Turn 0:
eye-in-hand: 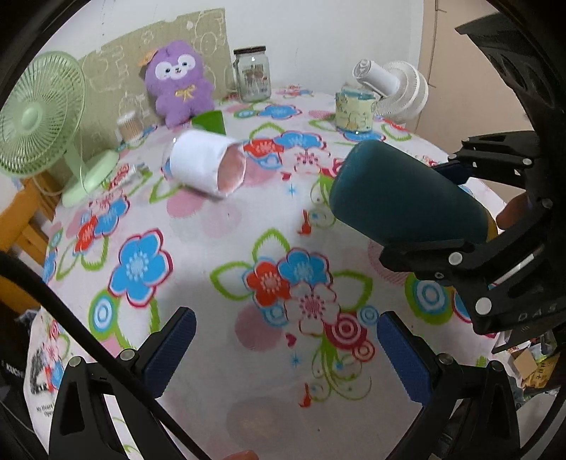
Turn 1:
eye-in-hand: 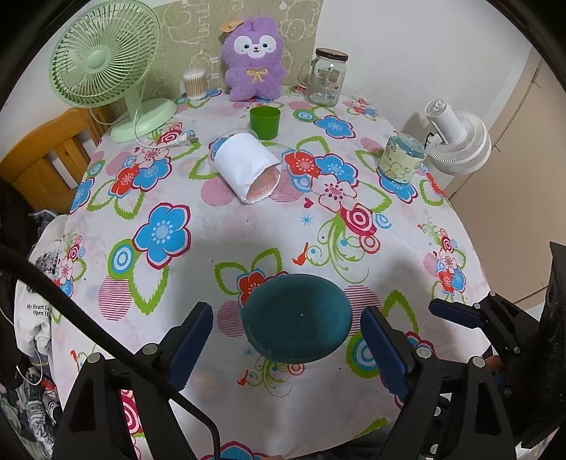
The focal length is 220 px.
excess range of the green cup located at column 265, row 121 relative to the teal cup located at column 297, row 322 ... 20 centimeters.
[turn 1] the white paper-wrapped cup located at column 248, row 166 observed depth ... 23 centimeters.
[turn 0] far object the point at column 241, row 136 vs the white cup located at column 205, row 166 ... The point at column 241, row 136.
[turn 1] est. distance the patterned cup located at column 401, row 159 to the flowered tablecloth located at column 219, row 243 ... 29 centimeters.
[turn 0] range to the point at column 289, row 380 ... 13 centimeters.
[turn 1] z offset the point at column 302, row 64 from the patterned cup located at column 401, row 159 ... 15 centimeters.
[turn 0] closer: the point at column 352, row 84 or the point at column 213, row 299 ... The point at column 213, row 299.
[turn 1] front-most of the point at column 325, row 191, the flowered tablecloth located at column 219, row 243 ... The flowered tablecloth located at column 219, row 243.
